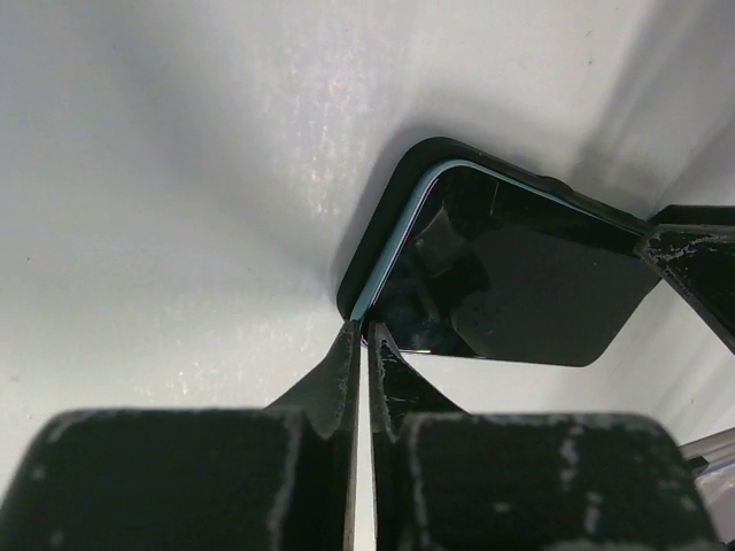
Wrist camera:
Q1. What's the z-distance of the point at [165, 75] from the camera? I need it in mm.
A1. ~102 millimeters

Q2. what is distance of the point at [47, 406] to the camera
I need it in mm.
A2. ~139 millimeters

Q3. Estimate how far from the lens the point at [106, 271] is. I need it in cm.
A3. ~12 centimeters

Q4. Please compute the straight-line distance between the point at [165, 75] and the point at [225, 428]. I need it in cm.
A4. ~10 centimeters

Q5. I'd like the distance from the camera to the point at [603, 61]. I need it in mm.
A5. ~146 millimeters

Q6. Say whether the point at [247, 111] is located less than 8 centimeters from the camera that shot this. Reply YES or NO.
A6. NO

